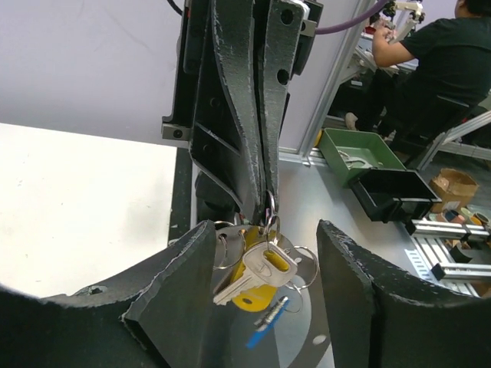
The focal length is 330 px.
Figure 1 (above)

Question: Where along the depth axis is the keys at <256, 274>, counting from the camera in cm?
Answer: 16.5

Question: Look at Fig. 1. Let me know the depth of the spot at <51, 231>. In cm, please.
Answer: 55.1

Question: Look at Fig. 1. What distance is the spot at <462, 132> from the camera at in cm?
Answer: 301.5

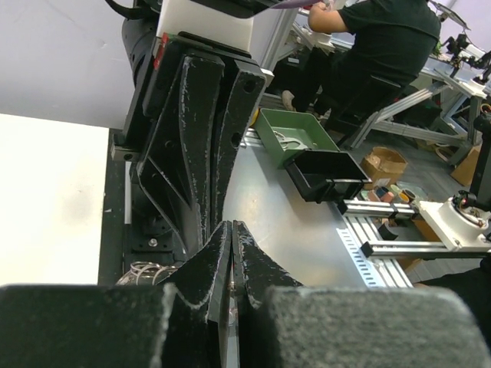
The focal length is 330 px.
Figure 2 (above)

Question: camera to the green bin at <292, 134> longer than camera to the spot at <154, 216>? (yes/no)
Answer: Yes.

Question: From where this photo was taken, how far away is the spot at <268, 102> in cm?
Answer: 278.2

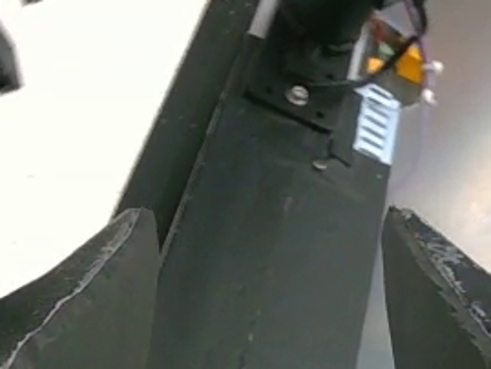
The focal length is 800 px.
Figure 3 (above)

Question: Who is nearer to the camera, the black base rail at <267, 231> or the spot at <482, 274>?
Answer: spot at <482, 274>

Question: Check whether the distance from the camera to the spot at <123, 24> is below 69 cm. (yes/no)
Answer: Yes.

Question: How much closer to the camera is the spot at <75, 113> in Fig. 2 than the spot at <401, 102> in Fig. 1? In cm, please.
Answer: 114.3

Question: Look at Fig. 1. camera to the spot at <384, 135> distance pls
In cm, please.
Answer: 230.6

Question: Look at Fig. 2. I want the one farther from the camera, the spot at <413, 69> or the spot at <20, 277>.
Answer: spot at <413, 69>

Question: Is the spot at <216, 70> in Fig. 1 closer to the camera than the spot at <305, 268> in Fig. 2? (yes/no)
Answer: Yes.

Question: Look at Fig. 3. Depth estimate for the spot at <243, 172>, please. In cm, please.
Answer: 51.5

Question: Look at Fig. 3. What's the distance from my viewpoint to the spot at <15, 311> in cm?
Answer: 9.7

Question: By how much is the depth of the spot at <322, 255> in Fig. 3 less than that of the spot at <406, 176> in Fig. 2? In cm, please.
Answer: 281.1

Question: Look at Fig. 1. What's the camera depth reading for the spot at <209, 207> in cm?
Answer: 58.5

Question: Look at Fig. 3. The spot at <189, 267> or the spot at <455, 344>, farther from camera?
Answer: spot at <189, 267>

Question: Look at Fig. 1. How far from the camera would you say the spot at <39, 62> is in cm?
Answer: 71.9

